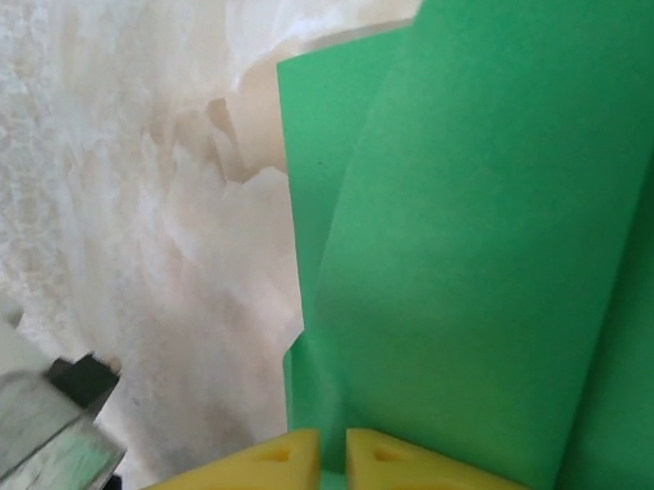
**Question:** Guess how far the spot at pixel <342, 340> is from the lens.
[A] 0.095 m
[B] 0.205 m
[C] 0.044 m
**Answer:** A

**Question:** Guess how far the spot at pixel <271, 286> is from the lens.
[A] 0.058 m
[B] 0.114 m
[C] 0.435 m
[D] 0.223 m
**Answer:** B

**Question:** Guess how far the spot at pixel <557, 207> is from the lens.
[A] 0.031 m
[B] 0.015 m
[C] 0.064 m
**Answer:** C

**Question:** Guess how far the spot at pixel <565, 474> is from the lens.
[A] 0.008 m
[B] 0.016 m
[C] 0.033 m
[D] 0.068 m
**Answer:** D

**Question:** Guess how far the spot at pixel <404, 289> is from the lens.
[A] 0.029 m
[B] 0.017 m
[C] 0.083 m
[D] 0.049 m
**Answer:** C

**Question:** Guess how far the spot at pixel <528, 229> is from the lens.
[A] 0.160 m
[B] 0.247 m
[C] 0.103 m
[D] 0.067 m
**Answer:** D

